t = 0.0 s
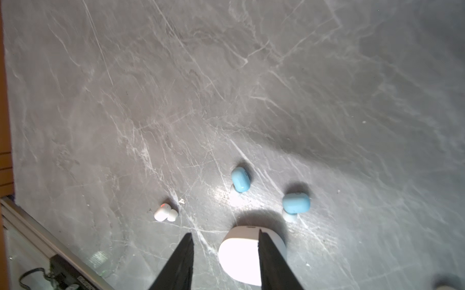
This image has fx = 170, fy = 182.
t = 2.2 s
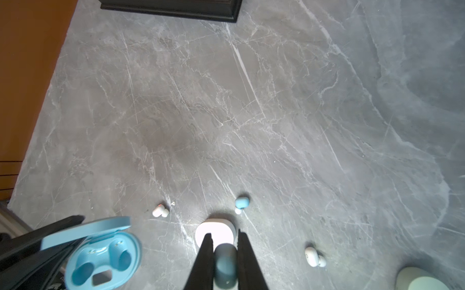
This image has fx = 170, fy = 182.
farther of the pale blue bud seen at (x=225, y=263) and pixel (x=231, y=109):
Pixel (x=231, y=109)
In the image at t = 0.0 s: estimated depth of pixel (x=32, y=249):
35.4cm
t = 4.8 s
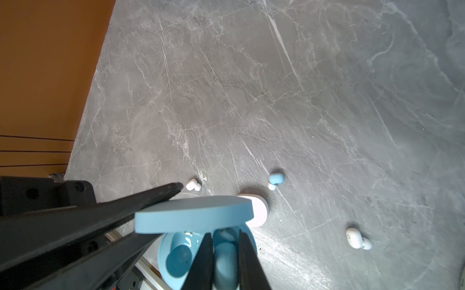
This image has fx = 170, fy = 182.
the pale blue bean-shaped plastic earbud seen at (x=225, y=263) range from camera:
7.4cm
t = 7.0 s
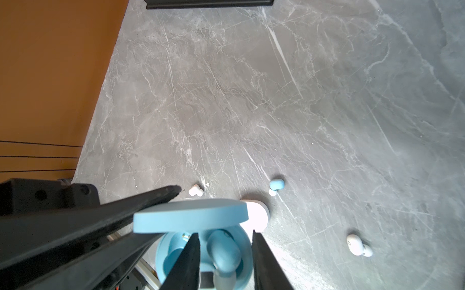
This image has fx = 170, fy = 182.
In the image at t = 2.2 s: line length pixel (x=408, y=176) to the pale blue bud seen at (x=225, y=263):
27.2cm
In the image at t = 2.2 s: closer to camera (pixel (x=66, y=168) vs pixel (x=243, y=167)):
Pixel (x=243, y=167)
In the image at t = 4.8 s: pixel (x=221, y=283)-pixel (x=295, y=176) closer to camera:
Pixel (x=221, y=283)
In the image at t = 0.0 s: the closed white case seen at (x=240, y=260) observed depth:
14.9cm
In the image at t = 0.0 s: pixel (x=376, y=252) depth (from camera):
13.7cm
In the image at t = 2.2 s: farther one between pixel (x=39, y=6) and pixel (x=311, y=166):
Pixel (x=39, y=6)
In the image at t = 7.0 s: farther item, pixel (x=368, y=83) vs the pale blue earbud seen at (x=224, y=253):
Pixel (x=368, y=83)
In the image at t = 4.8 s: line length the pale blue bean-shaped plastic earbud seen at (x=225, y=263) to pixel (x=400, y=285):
26.0cm
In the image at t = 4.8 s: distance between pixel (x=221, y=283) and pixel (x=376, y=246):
23.9cm
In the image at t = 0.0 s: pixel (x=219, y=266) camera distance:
19.0cm
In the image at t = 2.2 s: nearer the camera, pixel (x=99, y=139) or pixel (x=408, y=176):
Pixel (x=408, y=176)
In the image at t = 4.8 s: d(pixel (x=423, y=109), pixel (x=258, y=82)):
20.2cm
